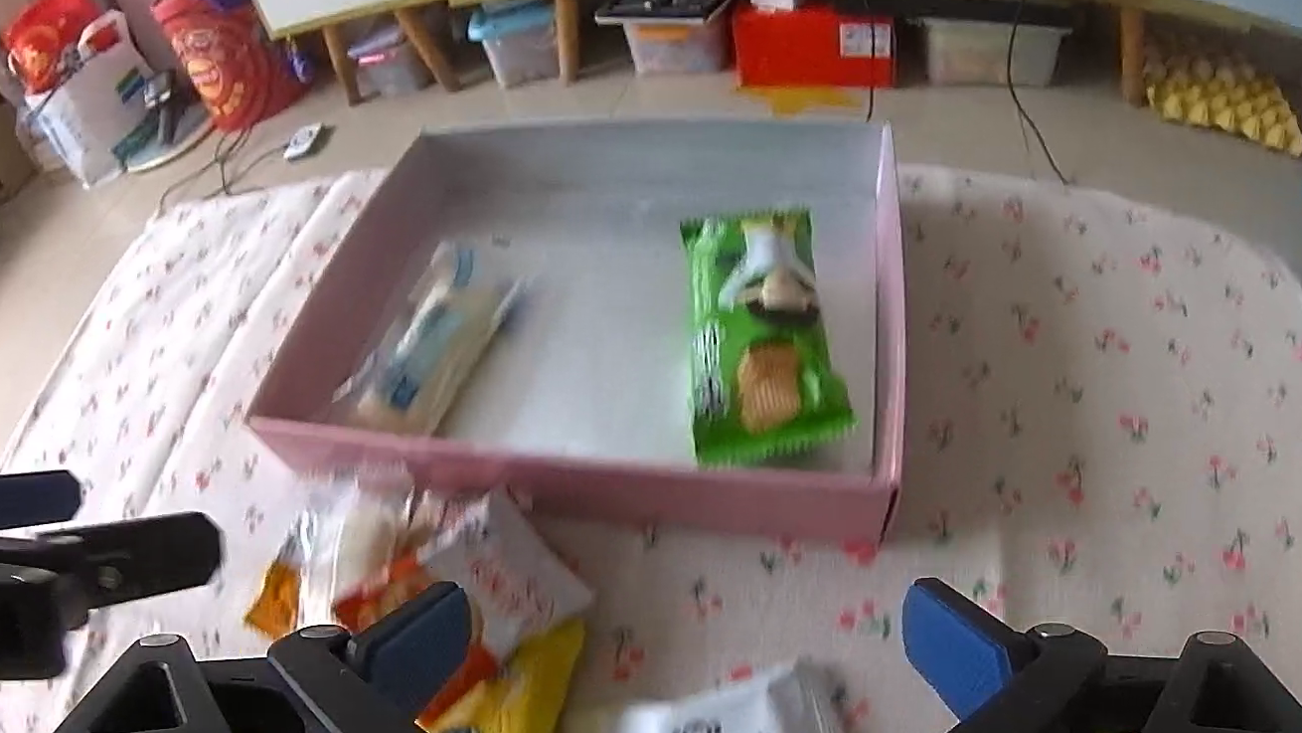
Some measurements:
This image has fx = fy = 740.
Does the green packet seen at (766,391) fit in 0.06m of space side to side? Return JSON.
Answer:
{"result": true}
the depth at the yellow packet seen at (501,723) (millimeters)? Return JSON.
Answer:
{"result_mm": 211}
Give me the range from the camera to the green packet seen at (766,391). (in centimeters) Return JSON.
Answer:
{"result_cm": 25.3}
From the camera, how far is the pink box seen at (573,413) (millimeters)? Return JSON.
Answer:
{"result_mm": 303}
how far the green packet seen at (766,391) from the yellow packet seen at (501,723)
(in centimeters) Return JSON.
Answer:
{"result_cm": 14.0}
